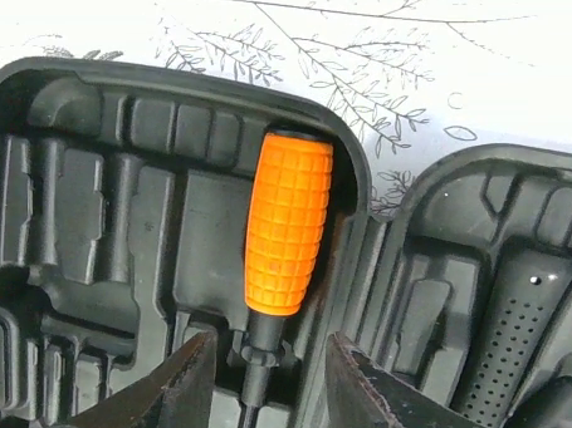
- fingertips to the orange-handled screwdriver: 5.7 cm
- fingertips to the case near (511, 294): 8.8 cm
